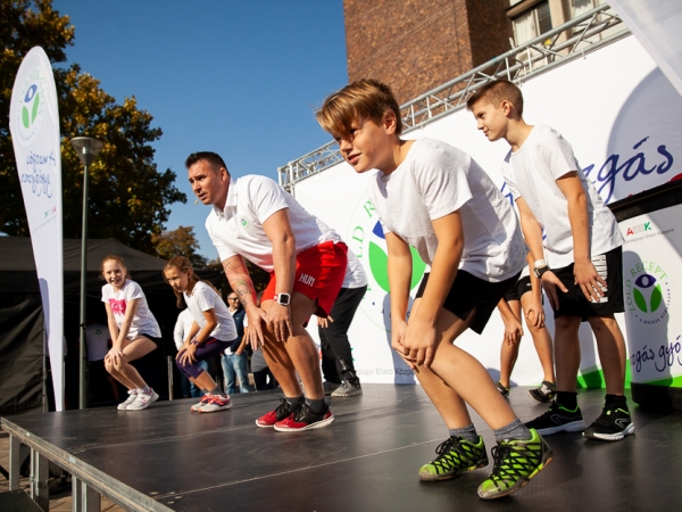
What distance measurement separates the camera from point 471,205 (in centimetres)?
187

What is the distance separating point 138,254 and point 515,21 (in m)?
14.3

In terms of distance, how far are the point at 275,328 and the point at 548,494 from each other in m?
1.48

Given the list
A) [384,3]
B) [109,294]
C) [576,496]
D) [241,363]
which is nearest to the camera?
[576,496]

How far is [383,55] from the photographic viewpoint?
752 inches

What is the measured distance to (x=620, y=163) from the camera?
4.44 metres

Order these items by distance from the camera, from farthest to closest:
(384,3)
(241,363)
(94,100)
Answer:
(384,3) → (94,100) → (241,363)

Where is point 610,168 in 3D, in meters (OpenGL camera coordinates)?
(2.17, 0.70, -4.51)

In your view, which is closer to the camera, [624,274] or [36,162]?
[624,274]

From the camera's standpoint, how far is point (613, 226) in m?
2.40

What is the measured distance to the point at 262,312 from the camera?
279 cm

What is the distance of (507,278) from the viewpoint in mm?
1878

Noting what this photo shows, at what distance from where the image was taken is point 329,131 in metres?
1.84

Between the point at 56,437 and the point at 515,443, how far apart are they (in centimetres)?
253

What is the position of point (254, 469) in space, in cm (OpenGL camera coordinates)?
(-31, -76, -199)

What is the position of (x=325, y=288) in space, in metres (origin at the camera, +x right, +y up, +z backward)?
(-0.09, -0.18, -3.06)

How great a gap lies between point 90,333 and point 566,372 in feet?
27.3

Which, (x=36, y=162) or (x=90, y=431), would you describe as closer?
(x=90, y=431)

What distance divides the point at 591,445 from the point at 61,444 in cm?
240

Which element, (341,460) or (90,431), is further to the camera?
(90,431)

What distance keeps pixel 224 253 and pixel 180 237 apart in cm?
2929

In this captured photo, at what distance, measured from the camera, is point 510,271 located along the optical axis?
1874mm

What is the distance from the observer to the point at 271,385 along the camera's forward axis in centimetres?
933
